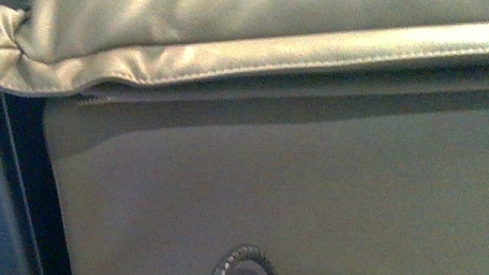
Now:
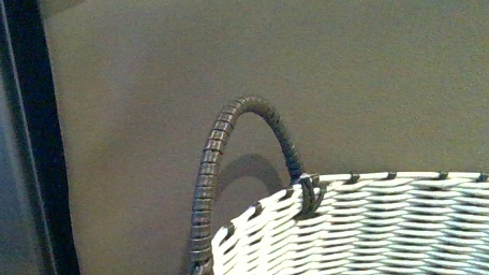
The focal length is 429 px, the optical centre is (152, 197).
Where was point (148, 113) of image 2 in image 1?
[147, 236]
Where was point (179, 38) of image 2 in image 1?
[175, 178]
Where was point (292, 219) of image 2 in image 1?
out of view
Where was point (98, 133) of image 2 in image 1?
[101, 252]
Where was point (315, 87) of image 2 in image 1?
[298, 217]
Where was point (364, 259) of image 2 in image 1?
out of view
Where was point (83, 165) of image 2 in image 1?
out of view
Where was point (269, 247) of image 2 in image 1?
out of view
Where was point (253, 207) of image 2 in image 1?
out of view
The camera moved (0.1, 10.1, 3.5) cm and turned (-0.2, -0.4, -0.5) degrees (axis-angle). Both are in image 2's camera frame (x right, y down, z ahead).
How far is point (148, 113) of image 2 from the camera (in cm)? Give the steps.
Match in image 1: (147, 236)
Lens distortion: small
Corrected for the turn = (147, 236) rotated by (0.2, 0.4, 0.5) degrees = (150, 234)
Disparity in y = 234 - 113 = 121 px
Pixels from centre = 234 - 197 = 37 px
Depth = (focal length * move down - pixels from centre * move ahead) / disparity = (429 * 10.1 - 37 * 3.5) / 121 = (4332.9 - 129.5) / 121 = 4203.4 / 121 = 34.7 cm
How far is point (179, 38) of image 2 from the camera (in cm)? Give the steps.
Match in image 1: (175, 178)
Lens distortion: small
Corrected for the turn = (175, 178) rotated by (0.2, 0.4, 0.5) degrees = (178, 177)
Disparity in y = 177 - 38 = 139 px
Pixels from centre = 177 - 197 = -20 px
Depth = (focal length * move down - pixels from centre * move ahead) / disparity = (429 * 10.1 - (-20) * 3.5) / 139 = (4332.9 - (-70)) / 139 = 4402.9 / 139 = 31.7 cm
